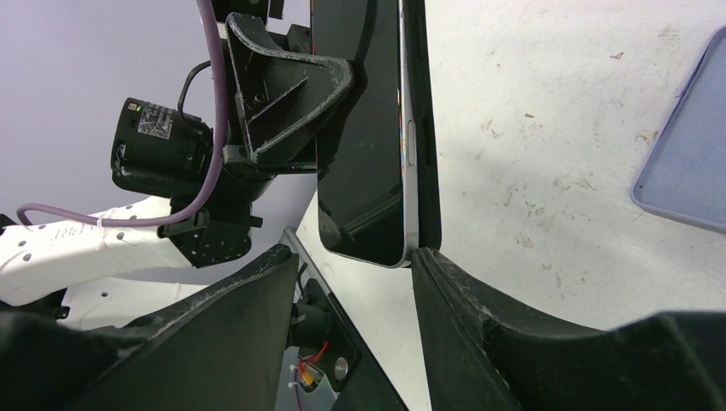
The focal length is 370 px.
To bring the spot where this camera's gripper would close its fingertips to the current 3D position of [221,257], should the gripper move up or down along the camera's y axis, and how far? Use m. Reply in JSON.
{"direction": "down", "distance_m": 0.031}

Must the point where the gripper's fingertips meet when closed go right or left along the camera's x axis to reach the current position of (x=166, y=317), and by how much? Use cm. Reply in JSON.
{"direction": "left", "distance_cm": 3.6}

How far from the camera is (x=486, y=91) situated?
1.522 ft

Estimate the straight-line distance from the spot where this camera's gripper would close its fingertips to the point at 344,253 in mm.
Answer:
38

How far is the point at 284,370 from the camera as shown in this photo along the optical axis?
2.129 ft

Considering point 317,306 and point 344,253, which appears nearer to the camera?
point 344,253

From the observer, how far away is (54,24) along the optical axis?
0.53m

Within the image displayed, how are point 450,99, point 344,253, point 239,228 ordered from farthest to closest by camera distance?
point 450,99, point 239,228, point 344,253

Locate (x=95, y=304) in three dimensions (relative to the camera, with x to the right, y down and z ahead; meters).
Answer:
(-0.298, 0.112, 0.413)

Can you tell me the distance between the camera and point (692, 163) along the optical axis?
0.894ft

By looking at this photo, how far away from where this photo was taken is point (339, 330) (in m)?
0.55

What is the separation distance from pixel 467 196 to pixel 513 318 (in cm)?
38.0

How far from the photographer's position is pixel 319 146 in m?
0.20

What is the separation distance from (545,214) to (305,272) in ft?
1.49

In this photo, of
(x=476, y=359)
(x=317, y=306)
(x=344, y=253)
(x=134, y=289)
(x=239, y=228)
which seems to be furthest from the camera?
(x=317, y=306)

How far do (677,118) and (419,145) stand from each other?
10.60 inches

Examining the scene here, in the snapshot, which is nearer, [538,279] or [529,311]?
[529,311]

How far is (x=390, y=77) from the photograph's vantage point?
0.15 meters

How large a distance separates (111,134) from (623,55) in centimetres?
71.4

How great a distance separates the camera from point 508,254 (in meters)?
0.37

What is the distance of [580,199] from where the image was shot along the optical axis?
33.1cm

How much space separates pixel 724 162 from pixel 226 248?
39.5 centimetres

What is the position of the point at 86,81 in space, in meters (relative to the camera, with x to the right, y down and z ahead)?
(-0.428, -0.193, 0.575)

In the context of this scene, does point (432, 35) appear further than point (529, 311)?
Yes

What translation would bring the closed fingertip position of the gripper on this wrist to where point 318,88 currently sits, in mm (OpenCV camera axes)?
(-17, -75, 31)

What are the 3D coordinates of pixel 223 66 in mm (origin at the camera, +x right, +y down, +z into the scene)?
(-78, -78, 209)

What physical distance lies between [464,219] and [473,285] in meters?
0.35
